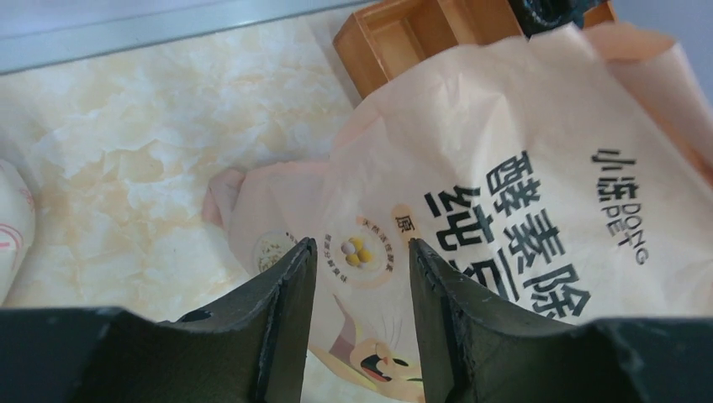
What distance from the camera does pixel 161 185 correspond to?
0.262 m

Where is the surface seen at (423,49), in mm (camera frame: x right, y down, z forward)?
(61, -153, 364)

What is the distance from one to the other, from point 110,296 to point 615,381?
29.0 centimetres

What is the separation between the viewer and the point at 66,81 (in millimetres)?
243

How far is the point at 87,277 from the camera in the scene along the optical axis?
0.239 metres

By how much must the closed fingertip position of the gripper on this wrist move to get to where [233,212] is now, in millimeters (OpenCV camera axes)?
(-94, -11, 113)

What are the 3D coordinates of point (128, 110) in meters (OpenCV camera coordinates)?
(-0.167, -0.065, 0.257)

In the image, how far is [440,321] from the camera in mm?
89

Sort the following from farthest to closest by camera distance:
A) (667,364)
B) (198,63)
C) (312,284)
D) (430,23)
(430,23)
(198,63)
(312,284)
(667,364)

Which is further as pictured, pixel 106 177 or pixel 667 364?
pixel 106 177

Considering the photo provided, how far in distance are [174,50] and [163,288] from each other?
6.97 inches

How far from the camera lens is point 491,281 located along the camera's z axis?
15.3 cm

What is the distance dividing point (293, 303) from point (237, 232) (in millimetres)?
173

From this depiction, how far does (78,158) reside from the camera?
0.242 meters

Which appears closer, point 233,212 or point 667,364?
point 667,364

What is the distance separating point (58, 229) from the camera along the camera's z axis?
0.234 metres

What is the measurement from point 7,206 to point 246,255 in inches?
5.09

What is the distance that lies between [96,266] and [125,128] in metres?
0.097

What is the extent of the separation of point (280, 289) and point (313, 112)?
0.246 meters

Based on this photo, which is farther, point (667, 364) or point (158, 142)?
point (158, 142)

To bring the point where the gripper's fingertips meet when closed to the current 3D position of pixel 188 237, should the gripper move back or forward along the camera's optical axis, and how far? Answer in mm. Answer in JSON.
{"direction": "forward", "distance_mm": 117}

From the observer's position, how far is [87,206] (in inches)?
9.52

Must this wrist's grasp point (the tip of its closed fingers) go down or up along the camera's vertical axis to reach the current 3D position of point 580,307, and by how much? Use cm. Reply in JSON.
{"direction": "down", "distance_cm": 2.7}

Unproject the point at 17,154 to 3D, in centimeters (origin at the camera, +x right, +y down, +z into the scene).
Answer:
(-22.0, -3.0, 22.9)

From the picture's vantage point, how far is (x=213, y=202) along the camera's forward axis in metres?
0.276

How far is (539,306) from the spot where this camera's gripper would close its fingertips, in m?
0.081

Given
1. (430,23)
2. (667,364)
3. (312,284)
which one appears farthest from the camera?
(430,23)
